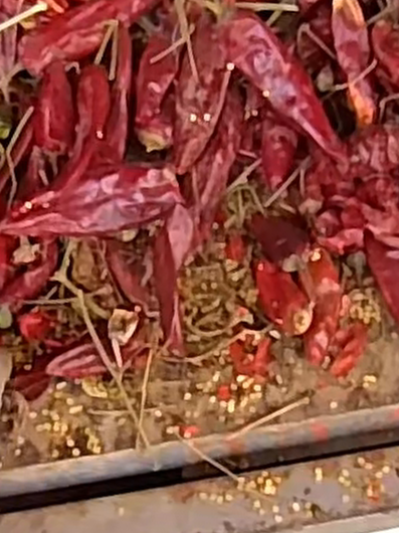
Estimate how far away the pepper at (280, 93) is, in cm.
49.6
